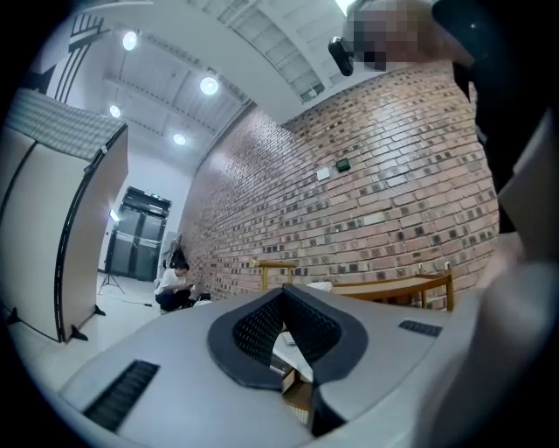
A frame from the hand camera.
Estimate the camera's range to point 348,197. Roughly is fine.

75 centimeters.

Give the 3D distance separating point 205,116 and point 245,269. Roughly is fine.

530 centimeters.

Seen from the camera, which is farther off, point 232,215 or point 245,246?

Point 232,215.

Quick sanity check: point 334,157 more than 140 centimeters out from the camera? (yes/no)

No.

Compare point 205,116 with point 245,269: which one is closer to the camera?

Point 245,269.

